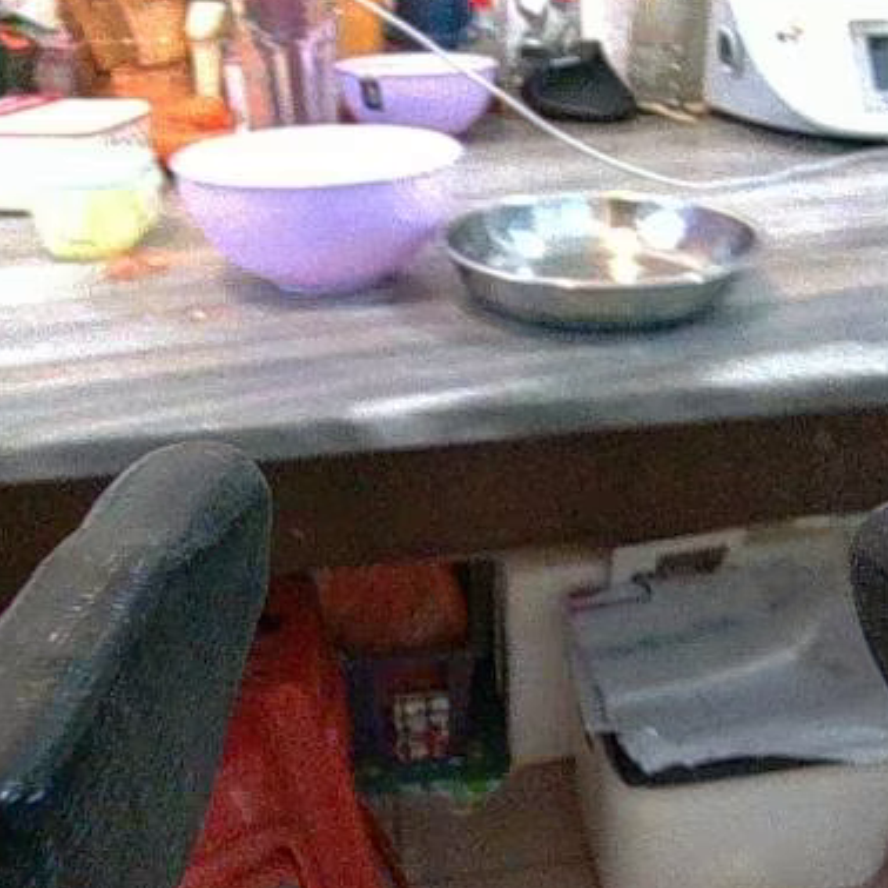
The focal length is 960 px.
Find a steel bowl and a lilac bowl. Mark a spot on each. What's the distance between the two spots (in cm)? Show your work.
Steel bowl: pixel (611, 259), depth ≈ 49.8 cm
Lilac bowl: pixel (320, 207), depth ≈ 42.7 cm
Gap across the image ≈ 13.8 cm
Depth gap = 49.8 - 42.7 = 7.1 cm
Straight-line distance = sqrt(gap across the image^2 + depth gap^2) = sqrt(13.8^2 + 7.1^2) = 15.5 cm
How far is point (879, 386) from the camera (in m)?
0.392
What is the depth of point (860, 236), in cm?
55.5
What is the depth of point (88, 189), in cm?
52.7
